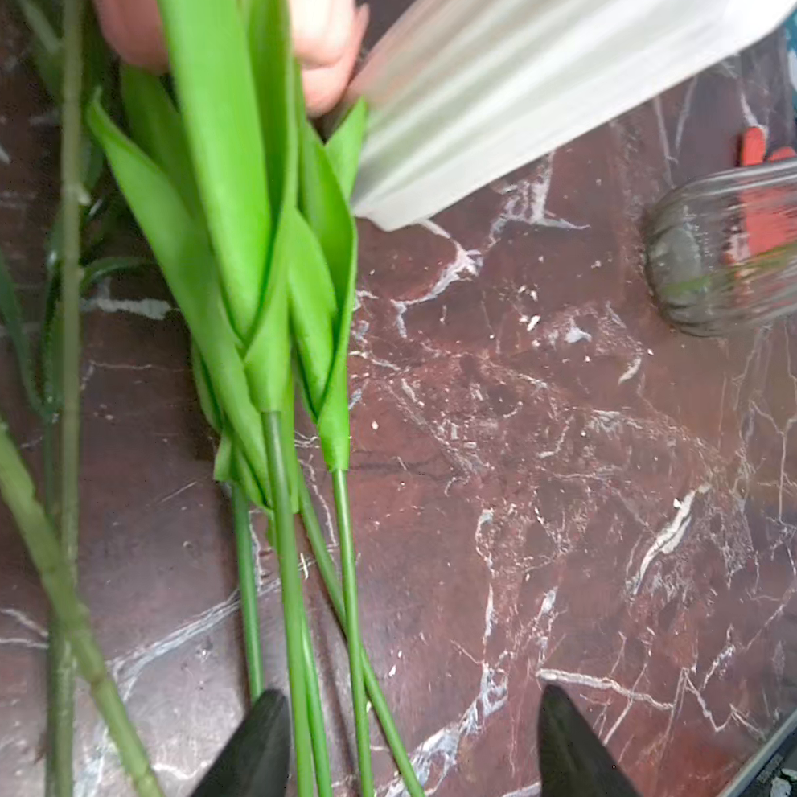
Does the tulip stems @ [287, 572] lie closer than 16 centimetres to the tips of the claw? Answer in JSON.
=> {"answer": true}
